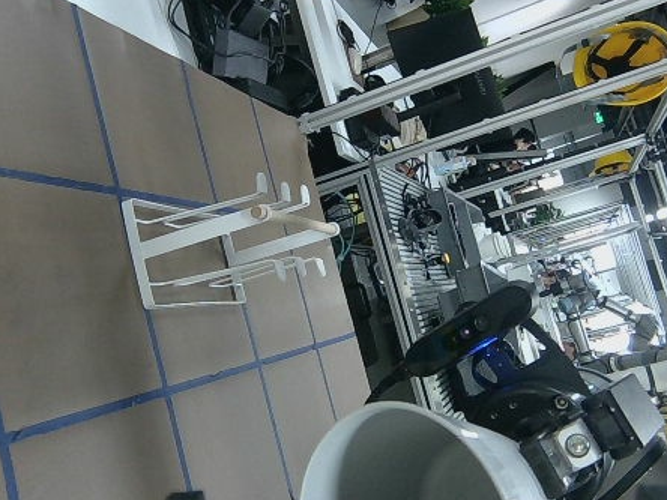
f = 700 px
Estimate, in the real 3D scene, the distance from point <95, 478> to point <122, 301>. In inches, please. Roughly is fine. Approx. 8 in.
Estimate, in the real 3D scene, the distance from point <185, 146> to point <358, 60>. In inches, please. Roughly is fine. Approx. 66 in.
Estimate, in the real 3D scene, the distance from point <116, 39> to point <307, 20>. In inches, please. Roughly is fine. Approx. 51 in.
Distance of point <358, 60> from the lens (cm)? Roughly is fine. Approx. 256 cm.
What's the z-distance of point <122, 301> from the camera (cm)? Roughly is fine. Approx. 78 cm.
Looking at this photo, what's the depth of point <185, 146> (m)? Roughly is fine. Approx. 1.01 m.
